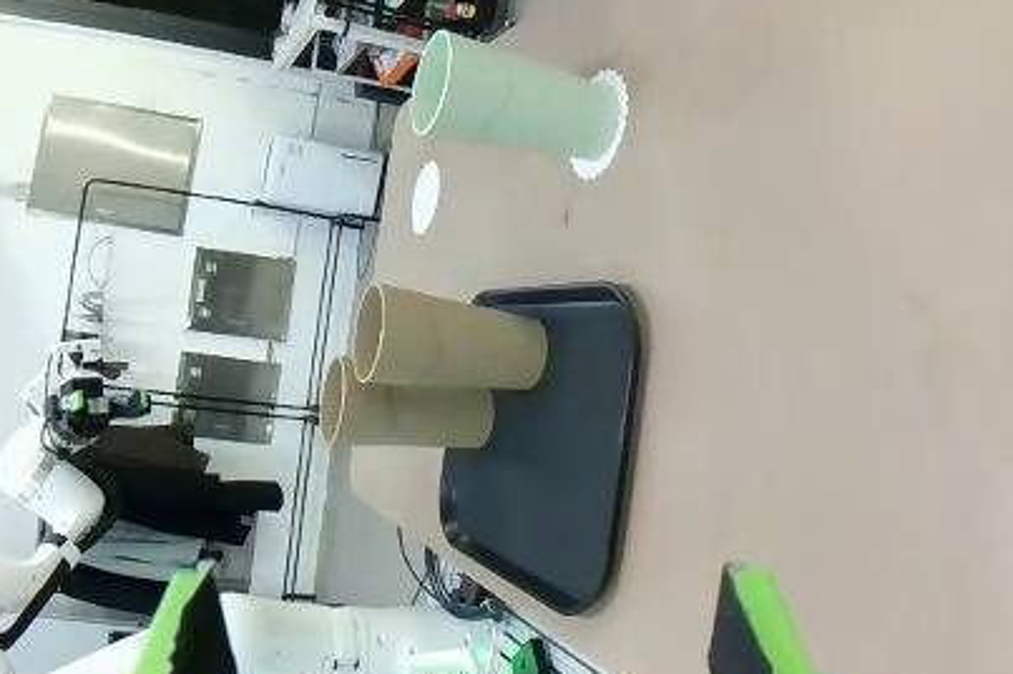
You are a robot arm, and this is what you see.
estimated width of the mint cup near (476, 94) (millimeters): 69
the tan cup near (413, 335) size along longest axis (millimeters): 171
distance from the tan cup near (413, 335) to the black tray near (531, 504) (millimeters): 187
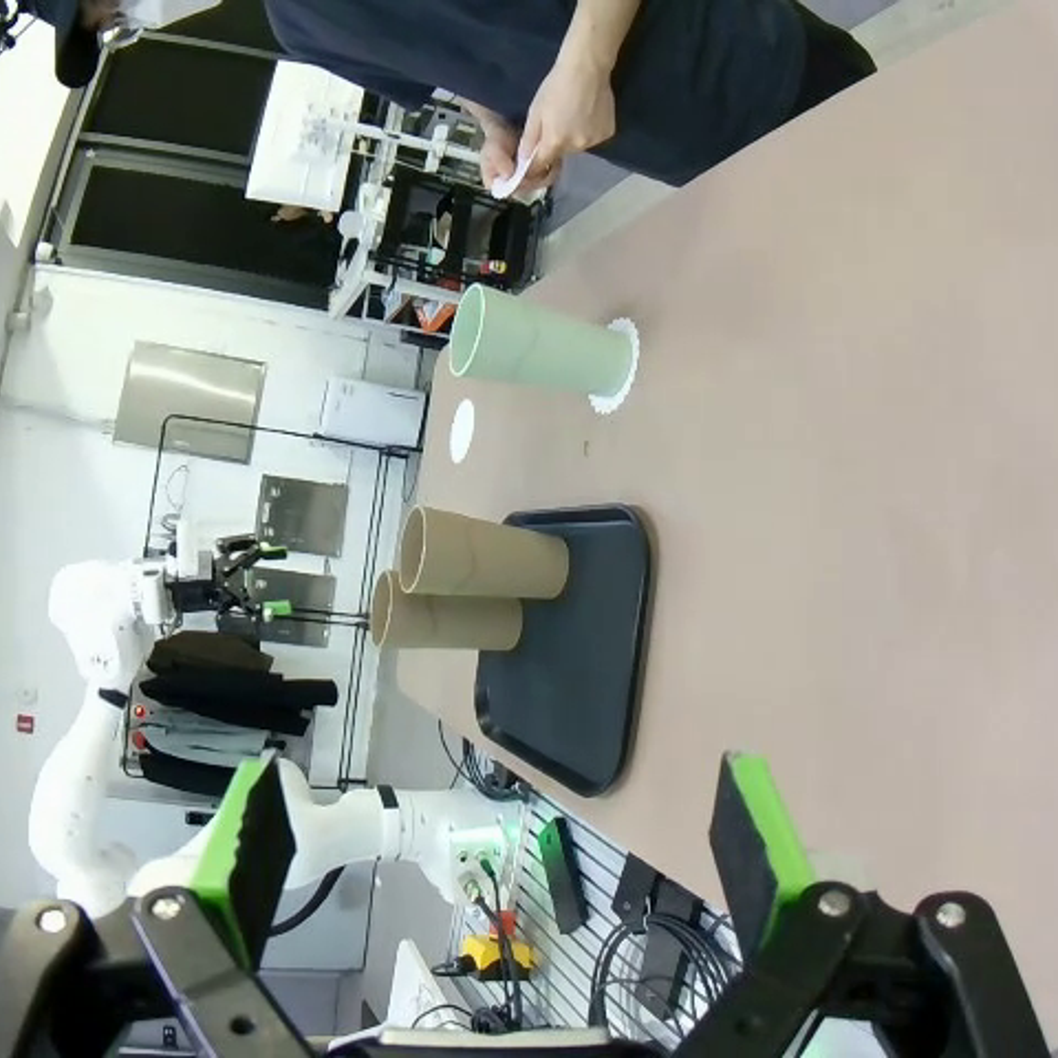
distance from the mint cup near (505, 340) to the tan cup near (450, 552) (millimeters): 202
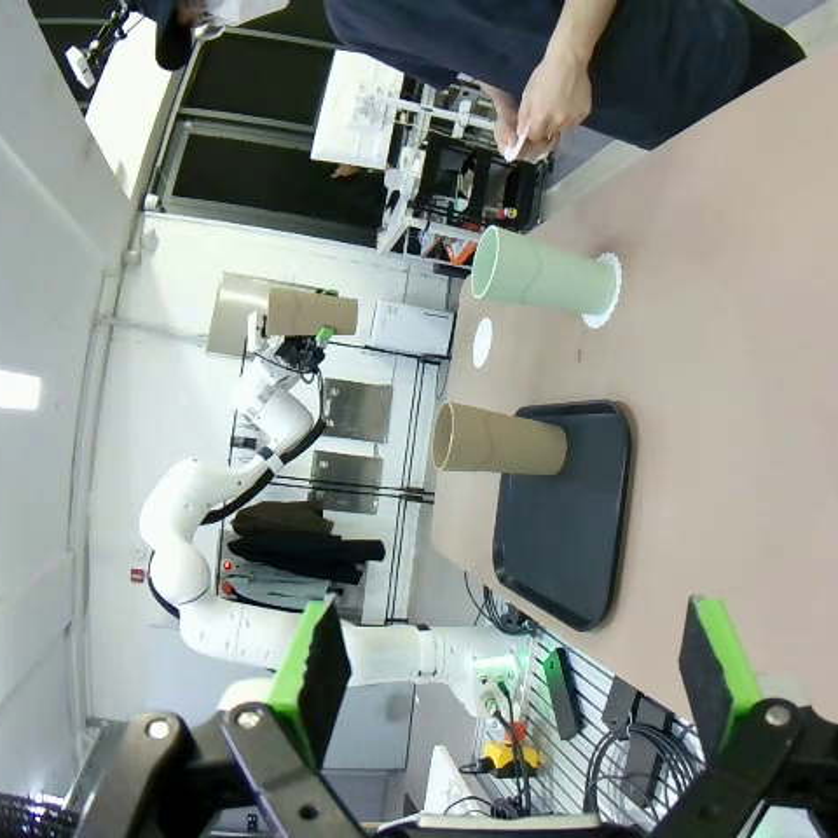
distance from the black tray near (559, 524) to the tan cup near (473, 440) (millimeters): 159
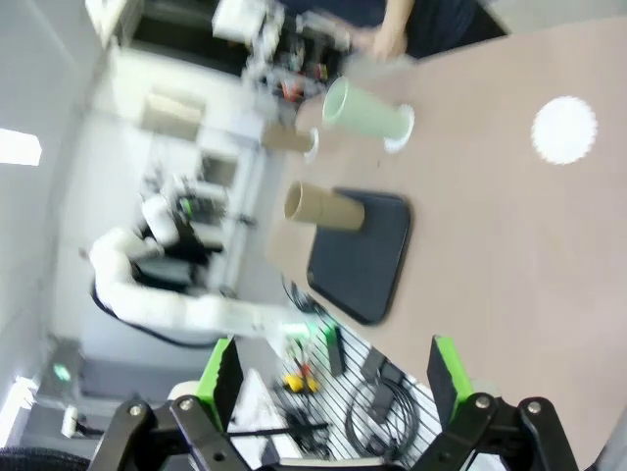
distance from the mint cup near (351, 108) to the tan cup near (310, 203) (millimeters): 198
